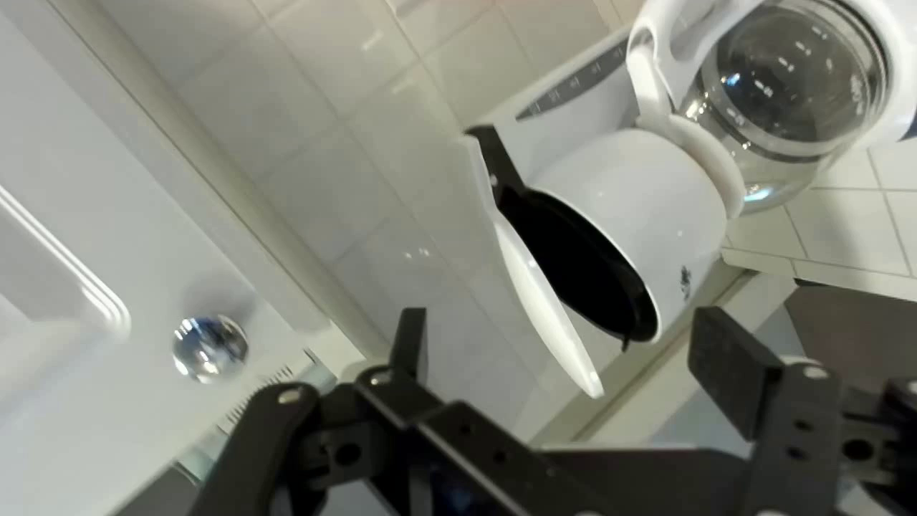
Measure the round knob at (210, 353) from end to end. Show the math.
True span ≈ 3.0 cm
Endpoints: (208, 317), (213, 380)
Span in pixels = sqrt((213 - 208)^2 + (380 - 317)^2) = 63 px
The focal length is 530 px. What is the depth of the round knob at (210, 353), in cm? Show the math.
Distance = focal length * true span / span in pixels = 530 * 3.0 / 63 = 25.2 cm
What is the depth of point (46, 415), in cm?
23.3
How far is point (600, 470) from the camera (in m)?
0.091
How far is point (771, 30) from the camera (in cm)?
35.9
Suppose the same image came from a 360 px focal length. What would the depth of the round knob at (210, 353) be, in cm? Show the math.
Distance = focal length * true span / span in pixels = 360 * 3.0 / 63 = 17.1 cm
